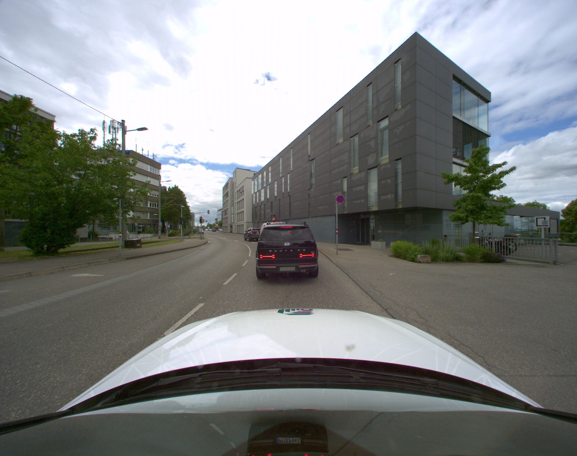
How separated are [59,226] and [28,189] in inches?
121

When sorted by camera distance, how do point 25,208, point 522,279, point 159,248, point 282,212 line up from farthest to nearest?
point 282,212
point 159,248
point 25,208
point 522,279

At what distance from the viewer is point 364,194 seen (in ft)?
55.0

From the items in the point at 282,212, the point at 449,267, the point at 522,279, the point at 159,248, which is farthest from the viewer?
the point at 282,212

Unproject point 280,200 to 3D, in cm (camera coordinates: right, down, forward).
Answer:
(-185, -404, 3330)

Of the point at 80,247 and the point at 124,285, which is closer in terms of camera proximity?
the point at 124,285

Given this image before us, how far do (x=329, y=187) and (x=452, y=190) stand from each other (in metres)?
9.80

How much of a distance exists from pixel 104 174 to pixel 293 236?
12.4 meters

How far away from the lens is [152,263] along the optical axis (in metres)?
10.3

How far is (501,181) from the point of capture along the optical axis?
9.80 m

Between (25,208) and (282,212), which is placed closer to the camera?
(25,208)

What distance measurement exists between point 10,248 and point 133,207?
14168 millimetres

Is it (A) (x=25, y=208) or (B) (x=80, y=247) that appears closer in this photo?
(A) (x=25, y=208)

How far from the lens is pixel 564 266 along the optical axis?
855 cm

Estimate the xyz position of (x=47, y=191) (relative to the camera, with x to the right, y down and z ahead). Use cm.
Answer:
(-1027, -147, 906)

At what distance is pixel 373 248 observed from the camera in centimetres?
1565

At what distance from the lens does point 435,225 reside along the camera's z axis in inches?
599

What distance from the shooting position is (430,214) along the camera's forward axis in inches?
612

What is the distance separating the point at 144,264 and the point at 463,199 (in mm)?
15661

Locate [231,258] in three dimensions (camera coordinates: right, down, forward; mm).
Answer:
(-3232, 1662, 11401)

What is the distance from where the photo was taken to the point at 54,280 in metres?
6.84

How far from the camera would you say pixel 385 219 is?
18686mm

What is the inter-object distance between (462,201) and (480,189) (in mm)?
1222
